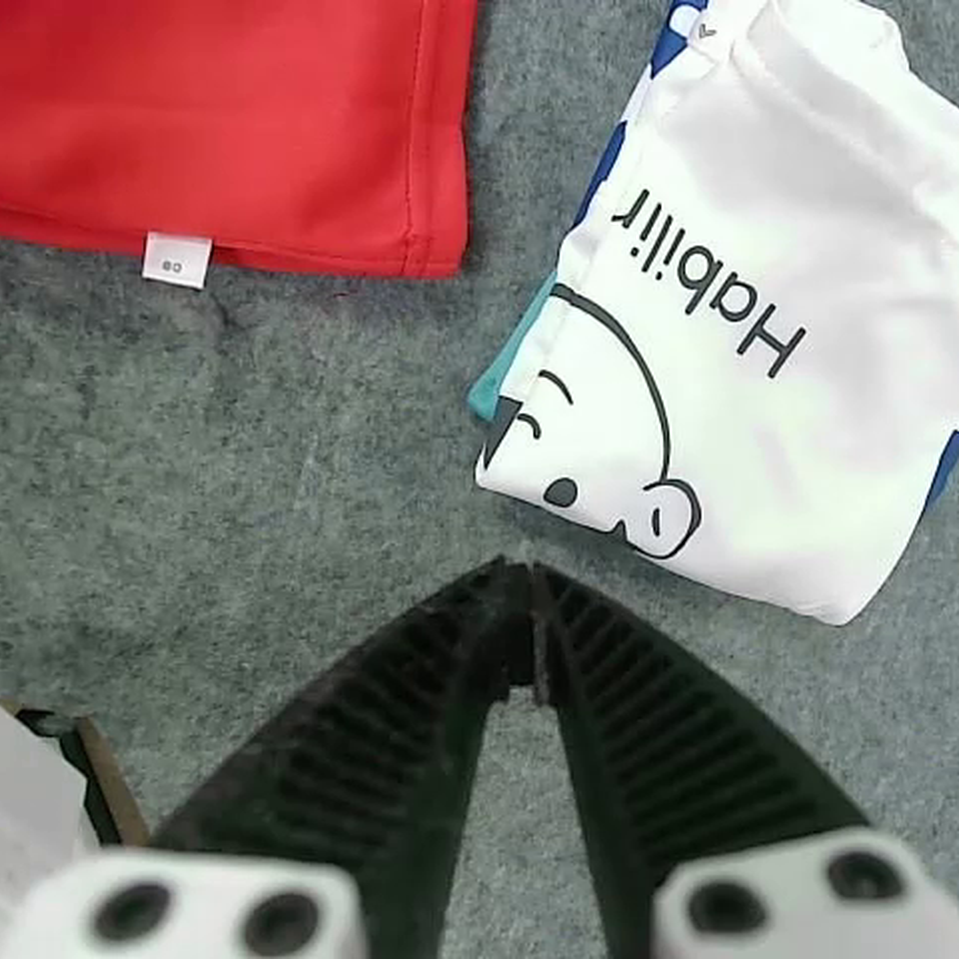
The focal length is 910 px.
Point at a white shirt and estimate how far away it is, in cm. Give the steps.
Location: (846, 180)
Endpoints: (659, 561), (914, 72)
Size in pixels = √((914 - 659)² + (561 - 72)²) = 551 px
True size ≈ 15.9 cm
Depth = focal length · true size / size in pixels = 910 · 15.9 / 551 = 26.3 cm
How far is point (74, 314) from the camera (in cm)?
24.8
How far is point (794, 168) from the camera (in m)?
0.255
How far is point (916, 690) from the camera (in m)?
0.400
